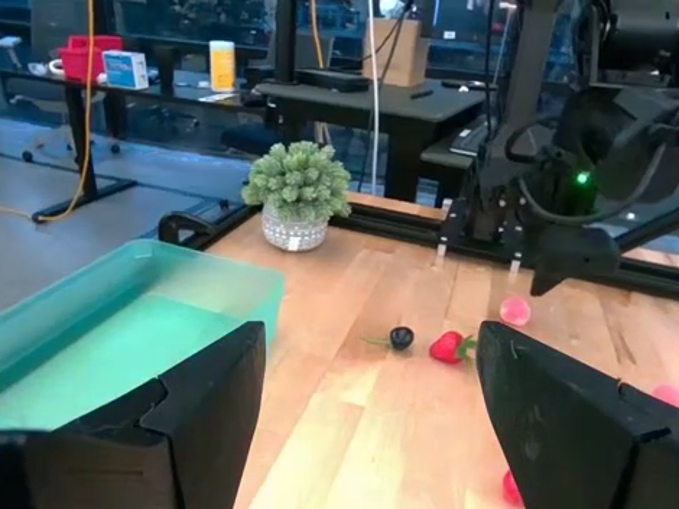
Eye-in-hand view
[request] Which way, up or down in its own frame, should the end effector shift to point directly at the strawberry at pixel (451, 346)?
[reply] down
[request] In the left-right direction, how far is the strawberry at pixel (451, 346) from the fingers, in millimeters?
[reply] 109 mm right
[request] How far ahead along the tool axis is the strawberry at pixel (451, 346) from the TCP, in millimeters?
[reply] approximately 318 mm
